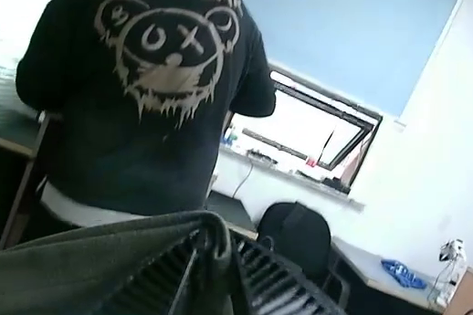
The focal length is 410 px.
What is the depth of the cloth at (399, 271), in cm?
212.9
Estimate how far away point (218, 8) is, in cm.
77.5
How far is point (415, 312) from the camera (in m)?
2.07
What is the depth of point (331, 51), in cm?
219.8
